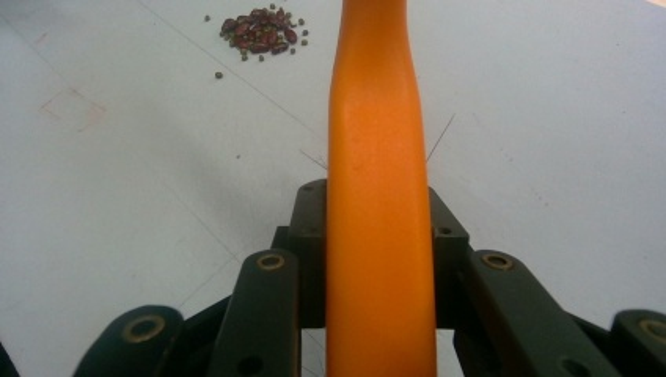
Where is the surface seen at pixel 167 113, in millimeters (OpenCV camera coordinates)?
(-117, -52, 240)

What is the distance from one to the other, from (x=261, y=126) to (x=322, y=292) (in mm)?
176

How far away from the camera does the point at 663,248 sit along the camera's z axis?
0.195 meters

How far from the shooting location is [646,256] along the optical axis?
7.59 inches

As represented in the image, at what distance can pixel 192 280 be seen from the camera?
18.5 cm

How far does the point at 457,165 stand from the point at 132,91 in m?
0.237

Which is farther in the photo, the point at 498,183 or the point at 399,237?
the point at 498,183

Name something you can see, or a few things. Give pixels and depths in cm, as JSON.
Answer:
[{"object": "orange handle", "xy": [380, 195], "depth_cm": 7.6}, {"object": "beans", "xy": [259, 32], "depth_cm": 27.7}]

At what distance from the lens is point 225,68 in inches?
10.29

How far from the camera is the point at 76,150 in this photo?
22.5 centimetres

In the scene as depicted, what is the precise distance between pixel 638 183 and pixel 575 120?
55 mm

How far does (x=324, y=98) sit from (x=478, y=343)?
8.13 inches

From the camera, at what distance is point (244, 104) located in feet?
0.801

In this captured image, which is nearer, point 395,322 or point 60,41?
point 395,322

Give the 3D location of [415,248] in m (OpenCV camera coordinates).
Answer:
(0.018, 0.013, 0.072)

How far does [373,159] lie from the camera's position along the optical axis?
79mm

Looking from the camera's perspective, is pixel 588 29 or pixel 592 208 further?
pixel 588 29

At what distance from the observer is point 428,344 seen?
0.223ft
